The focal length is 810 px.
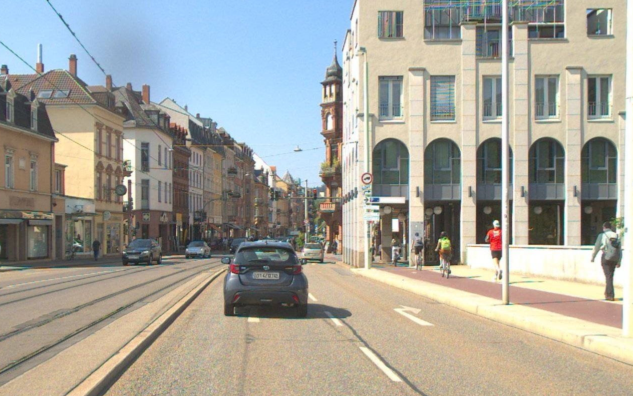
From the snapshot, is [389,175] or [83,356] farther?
[389,175]

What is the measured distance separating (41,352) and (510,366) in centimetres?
615

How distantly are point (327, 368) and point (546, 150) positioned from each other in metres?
38.0

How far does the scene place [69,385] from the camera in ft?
25.8

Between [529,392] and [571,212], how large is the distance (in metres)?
38.5

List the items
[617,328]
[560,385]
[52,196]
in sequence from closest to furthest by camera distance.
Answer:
[560,385] < [617,328] < [52,196]

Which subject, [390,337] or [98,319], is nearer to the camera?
[390,337]

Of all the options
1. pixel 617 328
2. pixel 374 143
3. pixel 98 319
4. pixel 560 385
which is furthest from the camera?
pixel 374 143

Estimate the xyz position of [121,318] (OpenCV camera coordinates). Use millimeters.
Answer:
(-3682, 2168, 14978)

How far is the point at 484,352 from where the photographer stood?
1161 cm

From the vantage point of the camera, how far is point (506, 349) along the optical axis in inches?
466

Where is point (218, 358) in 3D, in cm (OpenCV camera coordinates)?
(-128, 199, 1038)

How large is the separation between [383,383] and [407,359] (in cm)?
195

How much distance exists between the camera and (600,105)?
45675 mm

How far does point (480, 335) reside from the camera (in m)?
13.7

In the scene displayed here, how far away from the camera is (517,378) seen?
30.7ft

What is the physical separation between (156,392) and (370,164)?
3719 centimetres

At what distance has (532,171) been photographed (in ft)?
150

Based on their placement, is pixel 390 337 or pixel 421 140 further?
pixel 421 140

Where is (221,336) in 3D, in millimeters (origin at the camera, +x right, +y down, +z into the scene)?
(-1520, 2122, 12790)

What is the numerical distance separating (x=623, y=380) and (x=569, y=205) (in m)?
37.1

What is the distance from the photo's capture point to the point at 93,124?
65.4m

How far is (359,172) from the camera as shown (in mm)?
44865
